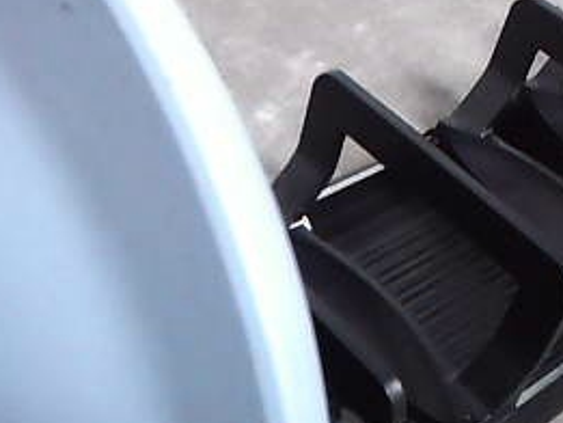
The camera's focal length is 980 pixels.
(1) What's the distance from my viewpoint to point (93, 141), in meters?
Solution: The camera sees point (93, 141) at a depth of 0.145 m.
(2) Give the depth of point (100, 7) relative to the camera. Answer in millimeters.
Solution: From the lens, point (100, 7) is about 134 mm away.
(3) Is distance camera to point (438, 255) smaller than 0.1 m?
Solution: no
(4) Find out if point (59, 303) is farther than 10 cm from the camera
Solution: yes
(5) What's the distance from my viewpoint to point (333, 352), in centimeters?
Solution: Point (333, 352) lies at roughly 22.9 cm from the camera.
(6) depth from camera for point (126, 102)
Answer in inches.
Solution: The camera is separated from point (126, 102) by 5.4 in.
